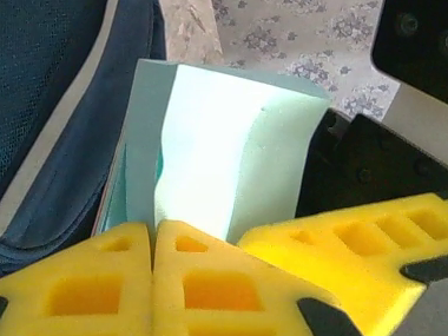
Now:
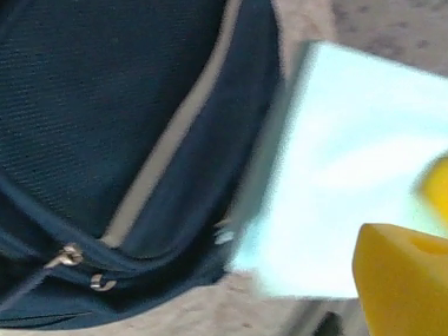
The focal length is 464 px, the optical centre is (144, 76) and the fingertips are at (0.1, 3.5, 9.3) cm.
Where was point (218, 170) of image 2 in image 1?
[103, 157]
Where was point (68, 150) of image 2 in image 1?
out of view
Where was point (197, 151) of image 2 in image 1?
[80, 139]
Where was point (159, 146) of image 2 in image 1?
[43, 136]
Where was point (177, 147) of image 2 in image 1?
[60, 136]
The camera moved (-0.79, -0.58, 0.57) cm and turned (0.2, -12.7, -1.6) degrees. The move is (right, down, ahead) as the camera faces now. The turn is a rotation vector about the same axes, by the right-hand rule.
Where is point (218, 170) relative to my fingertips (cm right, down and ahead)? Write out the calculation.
Match in image 1: (103, 157)
Lens distortion: small
Without the rotation = (103, 157) rotated by (-0.2, 12.7, 1.6) degrees = (204, 159)
Parallax in x = 204 − 218 = -14 px
Pixels from centre = 204 − 144 = 60 px
Depth = (focal length × move right − pixels from centre × move ahead) / parallax = (464 × (-0.79) − 60 × 0.57) / (-14) = (-366.56 − 34.2) / (-14) = -400.76 / (-14) = 28.6 cm
Right of the camera = (x − centre x) × depth / focal length = (218 − 144) × 28.6 / 464 = 4.6 cm
Down from the camera = (y − centre y) × depth / focal length = (170 − 76) × 28.6 / 464 = 5.8 cm
From the fingertips = (right, down, depth) − fingertips = (4.6, 5.8, 28.6) − (0.1, 3.5, 9.3) = (4.5, 2.3, 19.3) cm
Between the fingers? no
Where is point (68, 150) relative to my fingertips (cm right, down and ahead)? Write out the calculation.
Match in image 1: out of view, so can't triangulate
Depth by eye ≈ 20.8 cm
Right of the camera = (x − centre x) × depth / focal length = (68 − 144) × 20.8 / 464 = -3.4 cm
Down from the camera = (y − centre y) × depth / focal length = (150 − 76) × 20.8 / 464 = 3.3 cm
From the fingertips = (right, down, depth) − fingertips = (-3.4, 3.3, 20.8) − (0.1, 3.5, 9.3) = (-3.5, -0.2, 11.5) cm
Between the fingers? no
